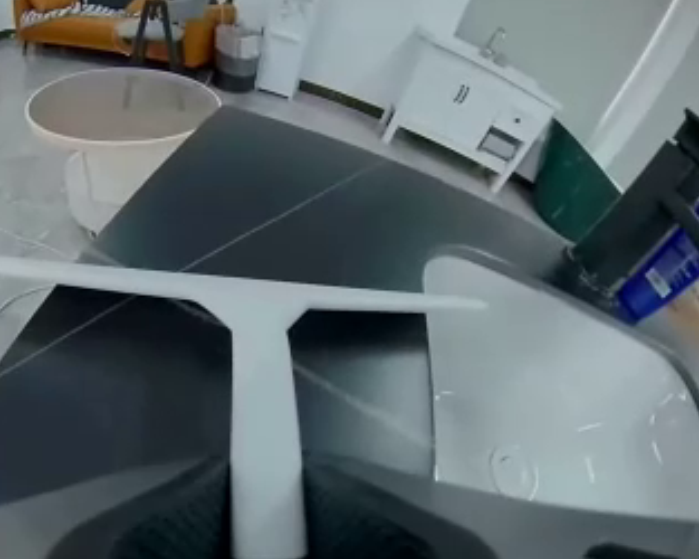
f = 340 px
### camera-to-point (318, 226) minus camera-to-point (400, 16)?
About -1.9 metres

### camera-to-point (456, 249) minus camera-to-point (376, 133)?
About -2.1 metres

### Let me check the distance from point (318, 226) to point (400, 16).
About 2.7 metres

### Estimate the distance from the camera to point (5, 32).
About 1.7 metres

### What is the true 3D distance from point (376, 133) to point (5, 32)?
About 3.6 metres

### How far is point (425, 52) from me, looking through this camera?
About 1.9 metres

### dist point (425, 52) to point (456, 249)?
About 2.2 metres

